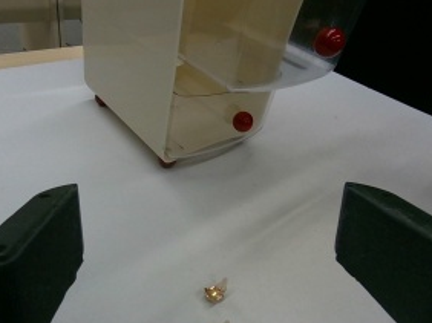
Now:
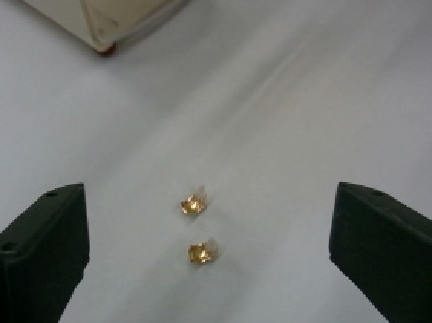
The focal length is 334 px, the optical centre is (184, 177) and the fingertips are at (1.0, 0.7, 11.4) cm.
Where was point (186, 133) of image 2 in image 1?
[216, 238]
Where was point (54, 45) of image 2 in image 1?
[128, 151]
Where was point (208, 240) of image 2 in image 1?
out of view
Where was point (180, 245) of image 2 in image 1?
out of view
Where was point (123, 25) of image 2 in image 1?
[186, 150]
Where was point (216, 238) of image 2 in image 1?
[230, 322]
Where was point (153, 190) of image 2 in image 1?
[182, 274]
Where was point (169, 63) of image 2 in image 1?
[212, 185]
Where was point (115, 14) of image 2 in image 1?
[182, 141]
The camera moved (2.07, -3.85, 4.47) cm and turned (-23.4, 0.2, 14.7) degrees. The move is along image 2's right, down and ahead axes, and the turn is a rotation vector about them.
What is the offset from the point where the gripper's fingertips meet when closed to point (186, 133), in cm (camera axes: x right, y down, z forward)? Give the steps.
In image 1: (216, 238)
Lens distortion: small
Without the rotation = (216, 238) rotated by (23.4, -0.2, -14.7) degrees = (212, 91)
Shift in y = 91 − 133 = -42 px
Pixels from centre = 91 − 177 = -86 px
Depth = (focal length × move down − pixels from centre × move ahead) / shift = (334 × (-3.85) − (-86) × 4.47) / (-42) = (-1285.9 − (-384.42)) / (-42) = -901.48 / (-42) = 21.5 cm
Right of the camera = (x − centre x) × depth / focal length = (186 − 184) × 21.5 / 334 = 0.1 cm
Down from the camera = (y − centre y) × depth / focal length = (133 − 177) × 21.5 / 334 = -2.8 cm
Offset = (right, down, depth) − fingertips = (0.1, -2.8, 21.5) − (1.0, 0.7, 11.4) = (-0.9, -3.5, 10.1) cm
Between the fingers? no
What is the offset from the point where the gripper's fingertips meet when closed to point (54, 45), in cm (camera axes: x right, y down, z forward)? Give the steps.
In image 1: (128, 151)
Lens distortion: small
Without the rotation = (128, 151) rotated by (23.4, -0.2, -14.7) degrees = (96, 20)
Shift in x = 96 − 54 = 42 px
Pixels from centre = 96 − 184 = -88 px
Depth = (focal length × move right − pixels from centre × move ahead) / shift = (334 × 2.07 − (-88) × 4.47) / 42 = (691.38 − (-393.36)) / 42 = 1084.74 / 42 = 25.8 cm
Right of the camera ≈ -10.1 cm
Down from the camera ≈ -10.3 cm
Offset = (right, down, depth) − fingertips = (-10.1, -10.3, 25.8) − (1.0, 0.7, 11.4) = (-11.1, -11.0, 14.4) cm
Between the fingers? no
